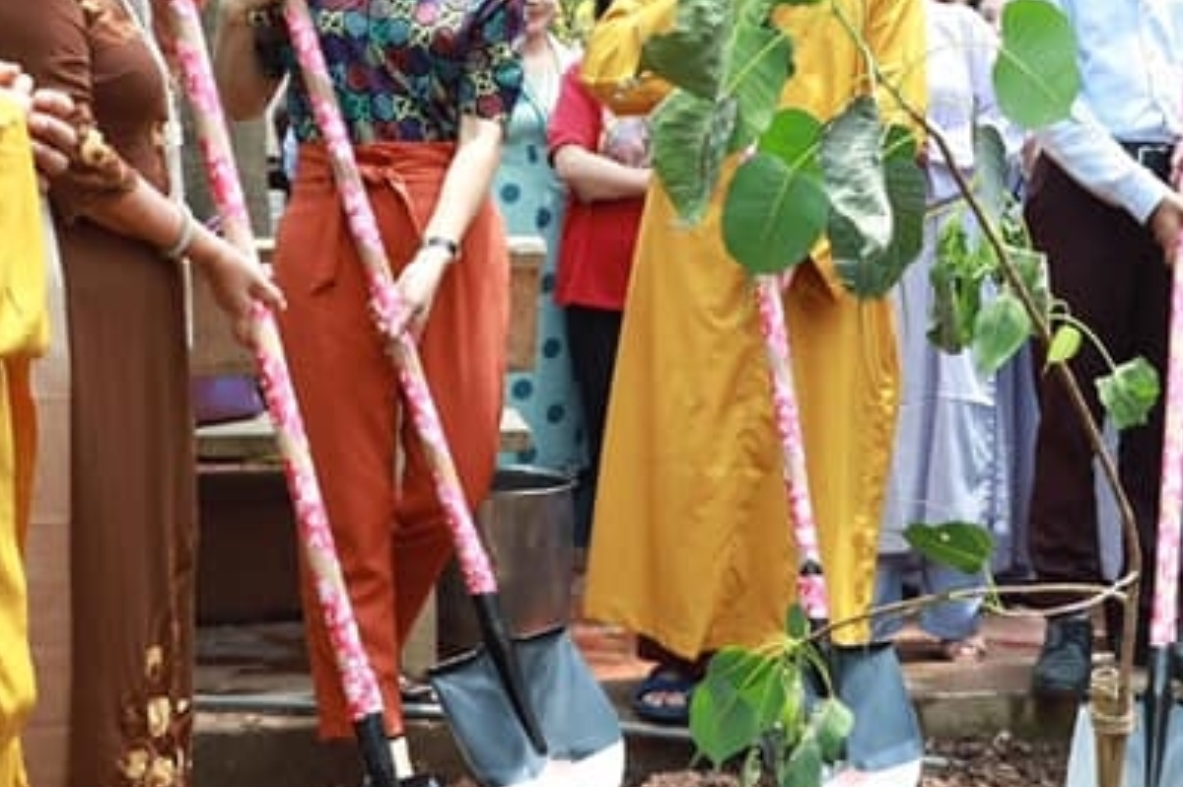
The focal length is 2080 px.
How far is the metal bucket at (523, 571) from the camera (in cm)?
395.1
